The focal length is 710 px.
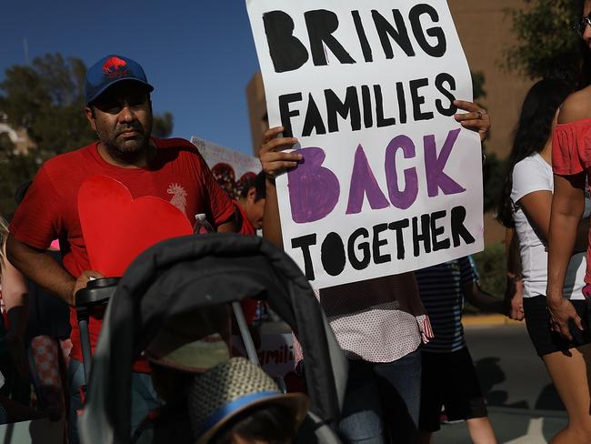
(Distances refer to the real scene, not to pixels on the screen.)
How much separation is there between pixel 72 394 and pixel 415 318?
4.63ft

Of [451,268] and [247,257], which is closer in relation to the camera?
[247,257]

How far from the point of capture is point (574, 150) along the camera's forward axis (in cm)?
278

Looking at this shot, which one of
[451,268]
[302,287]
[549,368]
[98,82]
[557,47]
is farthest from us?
[557,47]

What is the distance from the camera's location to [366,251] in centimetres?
276

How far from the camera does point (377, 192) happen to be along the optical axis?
9.18ft

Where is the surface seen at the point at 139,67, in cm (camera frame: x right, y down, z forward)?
(-62, -62, 285)

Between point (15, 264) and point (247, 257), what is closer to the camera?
point (247, 257)

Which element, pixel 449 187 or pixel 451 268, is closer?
pixel 449 187

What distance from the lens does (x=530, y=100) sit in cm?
369

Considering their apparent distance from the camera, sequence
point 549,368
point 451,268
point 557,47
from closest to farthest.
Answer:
point 549,368 → point 451,268 → point 557,47

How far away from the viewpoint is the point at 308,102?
8.77 ft

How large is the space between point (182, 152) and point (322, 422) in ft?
4.68

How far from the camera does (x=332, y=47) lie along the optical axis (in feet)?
9.05

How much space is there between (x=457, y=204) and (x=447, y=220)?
0.29 feet

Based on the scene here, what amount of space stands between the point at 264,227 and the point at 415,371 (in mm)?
854

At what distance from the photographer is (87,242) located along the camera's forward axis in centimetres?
254

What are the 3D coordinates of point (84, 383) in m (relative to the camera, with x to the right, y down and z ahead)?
(-0.81, 0.62, 2.74)

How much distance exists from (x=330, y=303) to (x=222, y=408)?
1.07 meters

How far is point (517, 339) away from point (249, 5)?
8.73 meters

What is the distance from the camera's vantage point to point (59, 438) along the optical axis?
3.39m

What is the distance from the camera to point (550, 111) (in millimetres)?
3555

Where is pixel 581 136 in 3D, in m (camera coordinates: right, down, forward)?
(1.10, -0.33, 2.74)
